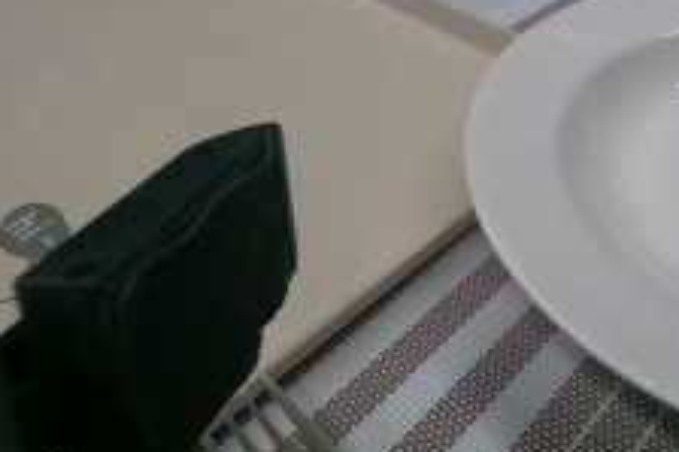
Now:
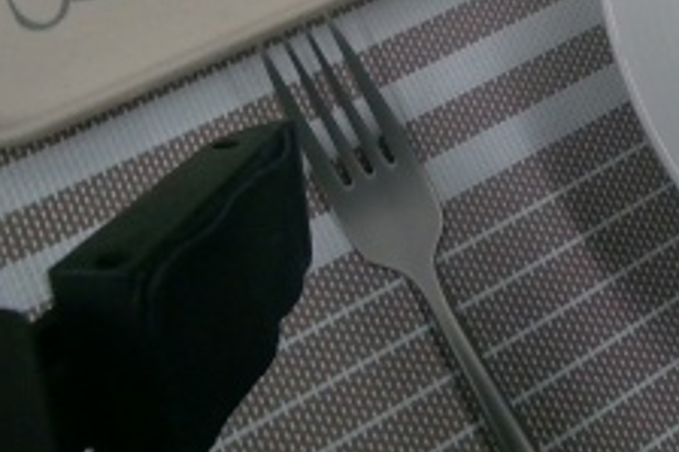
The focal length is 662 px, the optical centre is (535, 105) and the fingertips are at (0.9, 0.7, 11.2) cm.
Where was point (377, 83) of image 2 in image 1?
[331, 443]
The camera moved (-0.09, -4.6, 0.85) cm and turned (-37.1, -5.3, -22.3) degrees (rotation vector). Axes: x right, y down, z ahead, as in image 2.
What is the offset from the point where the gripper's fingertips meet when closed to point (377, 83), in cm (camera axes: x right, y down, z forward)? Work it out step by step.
In image 1: (331, 443)
Lens distortion: small
Corrected for the turn = (331, 443) rotated by (37.1, 5.3, 22.3) degrees = (386, -86)
Shift in y = -86 - 83 = -169 px
Pixels from centre = -86 - 105 = -191 px
Depth = (focal length * move down - pixels from centre * move ahead) / shift = (662 * (-4.6) - (-191) * 0.85) / (-169) = (-3045.2 - (-162.35)) / (-169) = -2882.85 / (-169) = 17.1 cm
Right of the camera = (x - centre x) * depth / focal length = (377 - 535) * 17.1 / 662 = -4.1 cm
Down from the camera = (y - centre y) * depth / focal length = (83 - 105) * 17.1 / 662 = -0.6 cm
From the fingertips = (right, down, depth) - fingertips = (-4.1, -0.6, 17.1) - (0.9, 0.7, 11.2) = (-5.0, -1.3, 5.9) cm
Between the fingers? no
